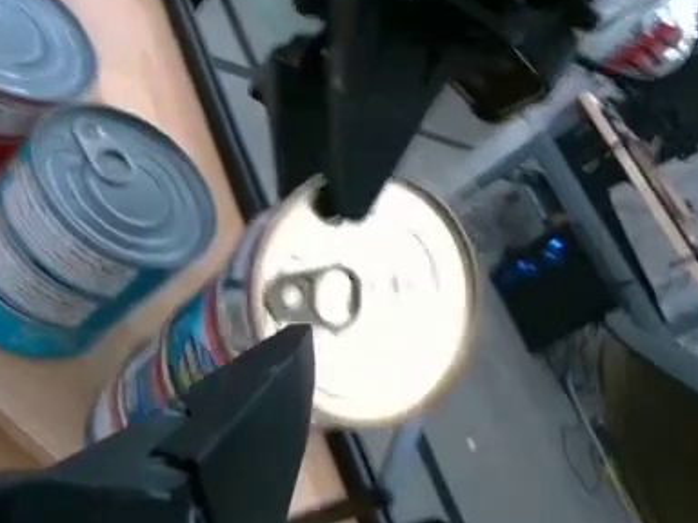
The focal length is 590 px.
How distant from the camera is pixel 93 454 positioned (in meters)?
0.07

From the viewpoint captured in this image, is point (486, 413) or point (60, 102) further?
point (486, 413)

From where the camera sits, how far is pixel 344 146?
0.19 meters

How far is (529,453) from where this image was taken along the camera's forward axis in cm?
229.0

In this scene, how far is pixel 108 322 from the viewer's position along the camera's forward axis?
28.9 centimetres

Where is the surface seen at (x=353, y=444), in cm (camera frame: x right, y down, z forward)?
(0.4, 13.9, 45.4)

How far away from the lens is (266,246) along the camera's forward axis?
19.8 centimetres

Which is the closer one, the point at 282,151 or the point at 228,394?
the point at 228,394

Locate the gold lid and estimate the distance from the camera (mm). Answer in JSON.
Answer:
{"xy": [402, 293], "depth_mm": 211}

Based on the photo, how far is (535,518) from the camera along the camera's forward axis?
6.831 feet

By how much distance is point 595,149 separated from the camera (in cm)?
287.2

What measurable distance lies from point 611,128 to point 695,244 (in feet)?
2.15

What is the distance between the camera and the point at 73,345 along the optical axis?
299mm

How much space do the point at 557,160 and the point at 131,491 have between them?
313.5 cm

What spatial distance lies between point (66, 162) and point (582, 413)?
2.95m

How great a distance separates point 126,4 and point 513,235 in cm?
293.0

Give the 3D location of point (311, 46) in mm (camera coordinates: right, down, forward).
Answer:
(-15, -92, 252)

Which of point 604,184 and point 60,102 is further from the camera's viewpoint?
point 604,184
